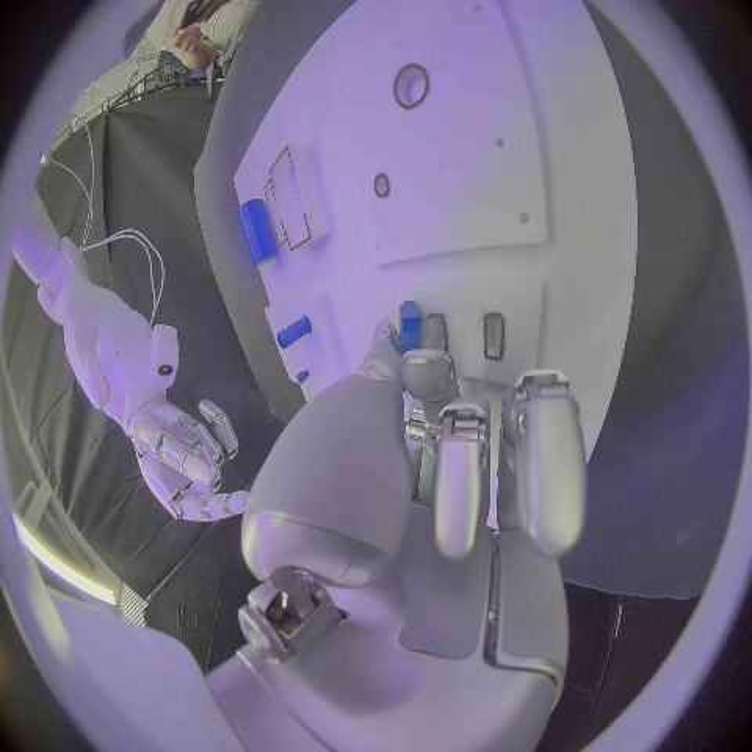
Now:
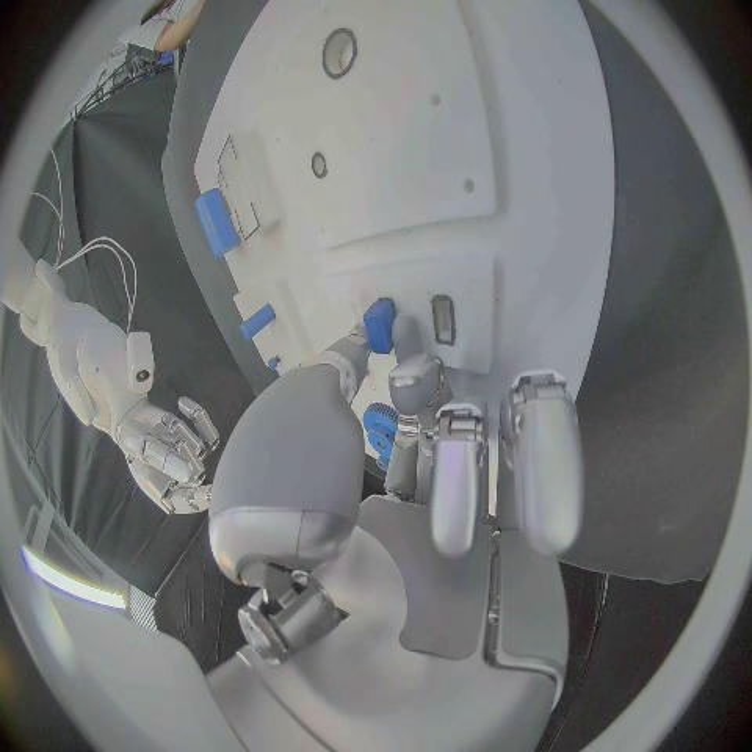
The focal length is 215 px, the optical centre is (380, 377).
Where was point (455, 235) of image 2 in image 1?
[507, 260]
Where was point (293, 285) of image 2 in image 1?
[336, 300]
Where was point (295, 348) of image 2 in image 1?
[328, 362]
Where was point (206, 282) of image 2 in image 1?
[232, 295]
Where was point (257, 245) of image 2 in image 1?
[299, 258]
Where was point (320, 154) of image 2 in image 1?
[384, 175]
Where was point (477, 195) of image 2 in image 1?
[531, 226]
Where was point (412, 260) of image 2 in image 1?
[467, 281]
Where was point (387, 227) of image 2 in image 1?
[447, 248]
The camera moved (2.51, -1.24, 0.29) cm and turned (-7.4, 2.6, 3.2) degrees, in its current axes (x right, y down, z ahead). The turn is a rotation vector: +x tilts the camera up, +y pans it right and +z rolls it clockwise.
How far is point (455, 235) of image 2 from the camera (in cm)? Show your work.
Same point in image 1: (507, 260)
Lens distortion: too large to triangulate
Estimated depth: about 8.9 cm
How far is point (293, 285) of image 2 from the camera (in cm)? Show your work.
Same point in image 1: (336, 300)
Lens distortion: too large to triangulate
Estimated depth: about 18.0 cm
